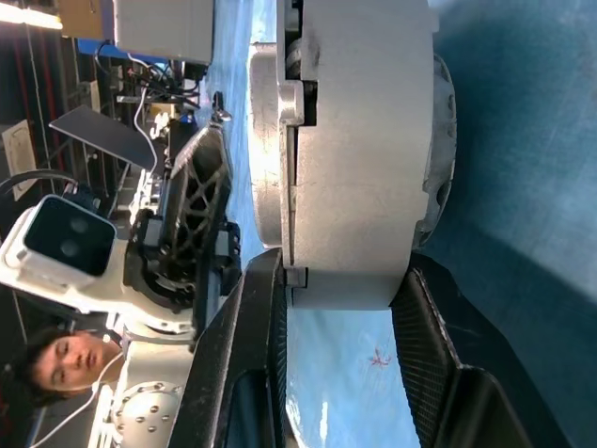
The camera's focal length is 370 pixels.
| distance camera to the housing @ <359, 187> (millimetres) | 70 |
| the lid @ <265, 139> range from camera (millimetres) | 78 |
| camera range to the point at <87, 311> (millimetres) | 192 |
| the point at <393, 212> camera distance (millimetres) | 71 |
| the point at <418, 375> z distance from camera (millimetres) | 70 |
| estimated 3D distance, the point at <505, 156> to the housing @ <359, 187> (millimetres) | 44 |
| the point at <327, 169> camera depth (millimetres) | 70 |
